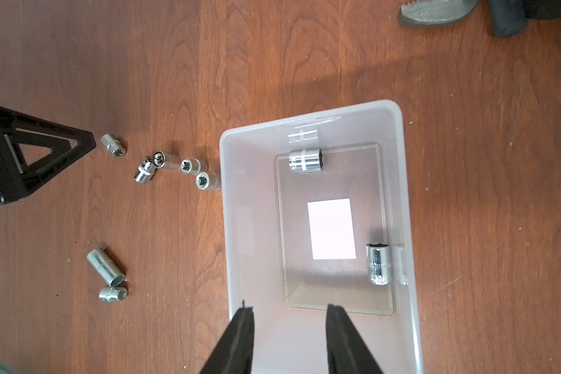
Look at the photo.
(1) How far are the tips of the gripper jaws from the chrome socket at x=112, y=145?
Solution: 29.0 centimeters
(2) how much distance between gripper fingers and the translucent storage box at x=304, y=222
Solution: 11.9 centimeters
